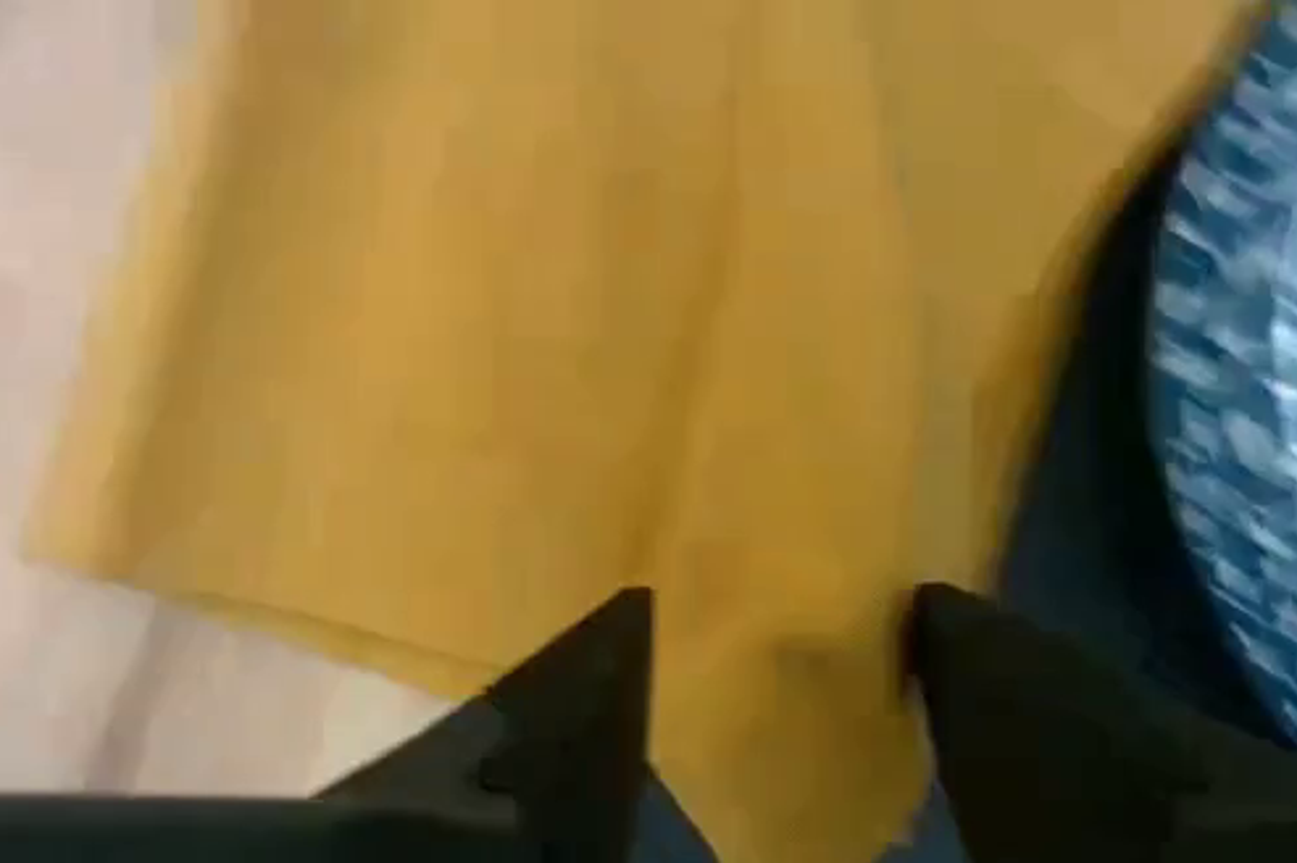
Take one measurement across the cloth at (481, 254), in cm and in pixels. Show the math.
True size ≈ 20.9 cm
Edges: (170, 129), (1017, 471)
Size in pixels = √((1017 - 170)² + (471 - 129)²) = 913 px
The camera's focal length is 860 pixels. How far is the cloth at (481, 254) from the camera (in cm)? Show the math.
Distance from the camera = focal length · true size / size in pixels = 860 · 20.9 / 913 = 19.7 cm
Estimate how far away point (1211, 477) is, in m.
0.16
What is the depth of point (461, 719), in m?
0.07
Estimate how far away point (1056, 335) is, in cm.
17.8
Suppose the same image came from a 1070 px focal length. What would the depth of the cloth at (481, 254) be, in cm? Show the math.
Distance from the camera = focal length · true size / size in pixels = 1070 · 20.9 / 913 = 24.5 cm
